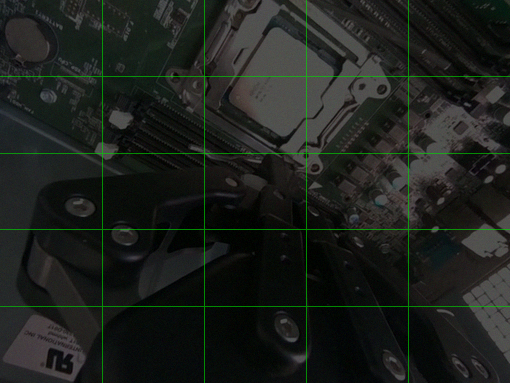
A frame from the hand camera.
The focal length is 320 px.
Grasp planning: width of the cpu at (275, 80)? ~4.3cm.
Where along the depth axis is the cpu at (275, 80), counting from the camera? ~15.9cm.
